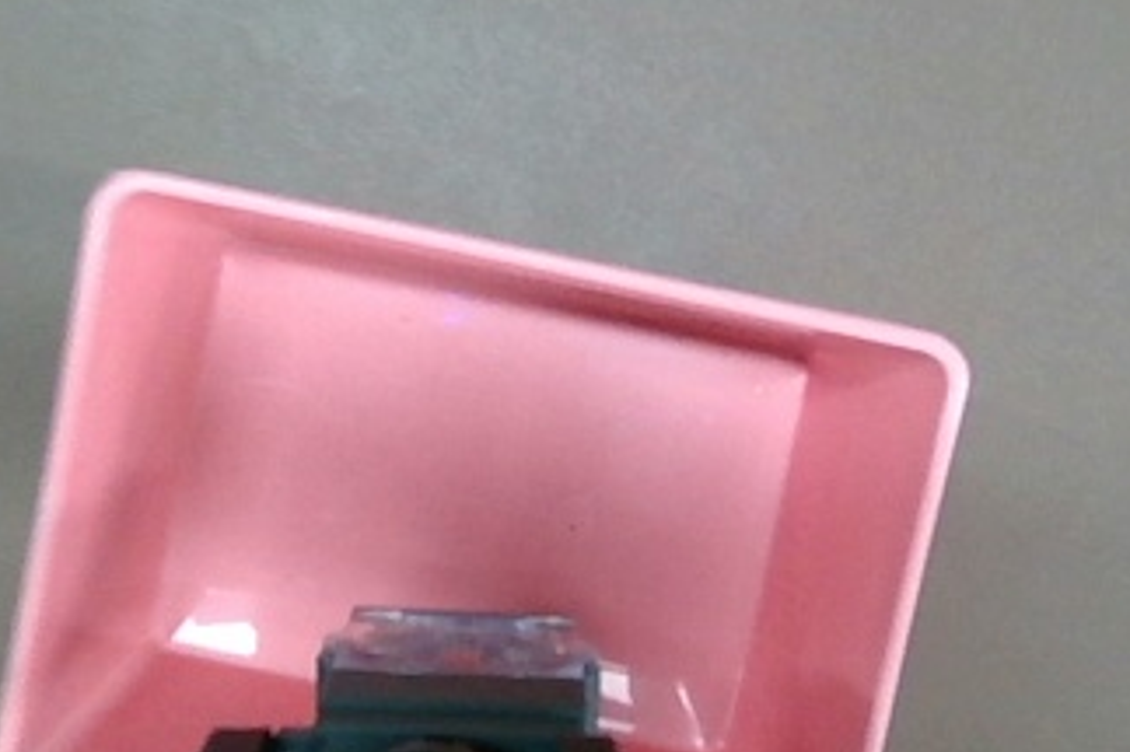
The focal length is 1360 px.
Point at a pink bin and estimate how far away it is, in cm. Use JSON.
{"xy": [327, 407], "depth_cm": 28.7}
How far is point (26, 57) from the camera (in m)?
0.28
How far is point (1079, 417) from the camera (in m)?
0.29
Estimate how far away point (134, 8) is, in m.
0.28
